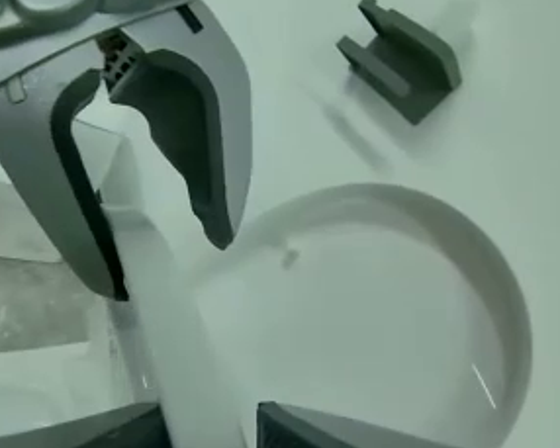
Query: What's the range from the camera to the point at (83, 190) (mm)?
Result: 92 millimeters
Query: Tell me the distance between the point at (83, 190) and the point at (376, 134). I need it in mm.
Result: 476 millimeters
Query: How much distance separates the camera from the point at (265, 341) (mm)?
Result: 350 millimeters
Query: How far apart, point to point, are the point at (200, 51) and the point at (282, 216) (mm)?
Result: 262 millimeters
